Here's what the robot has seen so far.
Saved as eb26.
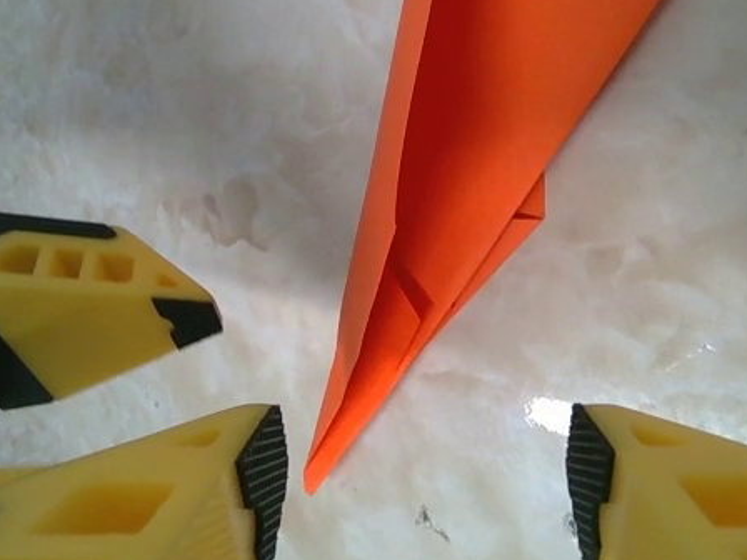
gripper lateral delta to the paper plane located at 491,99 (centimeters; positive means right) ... 1.6
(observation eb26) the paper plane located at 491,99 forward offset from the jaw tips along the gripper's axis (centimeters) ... 8.0
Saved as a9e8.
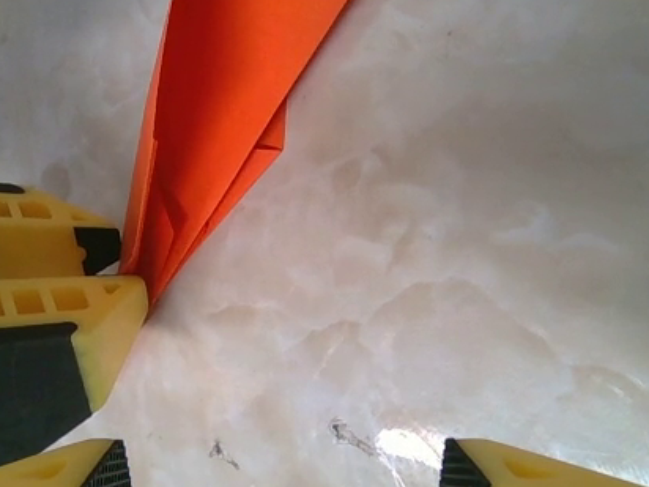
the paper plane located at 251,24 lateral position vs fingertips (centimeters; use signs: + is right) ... -0.8
